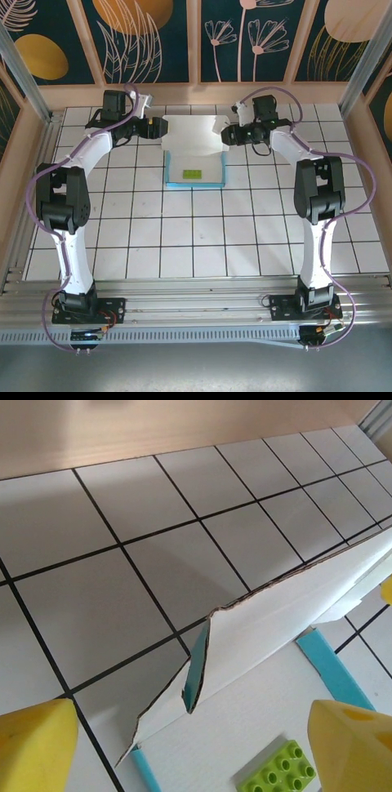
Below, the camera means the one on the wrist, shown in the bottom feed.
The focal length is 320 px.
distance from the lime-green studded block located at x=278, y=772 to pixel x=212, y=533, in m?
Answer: Approx. 0.236 m
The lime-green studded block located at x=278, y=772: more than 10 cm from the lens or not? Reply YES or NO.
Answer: YES
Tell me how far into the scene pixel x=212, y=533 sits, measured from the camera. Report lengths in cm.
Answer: Approx. 35.7 cm
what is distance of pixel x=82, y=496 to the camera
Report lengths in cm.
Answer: Approx. 31.1 cm
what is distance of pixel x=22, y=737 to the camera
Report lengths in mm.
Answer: Approx. 67 mm
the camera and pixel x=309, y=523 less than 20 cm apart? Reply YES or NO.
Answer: NO
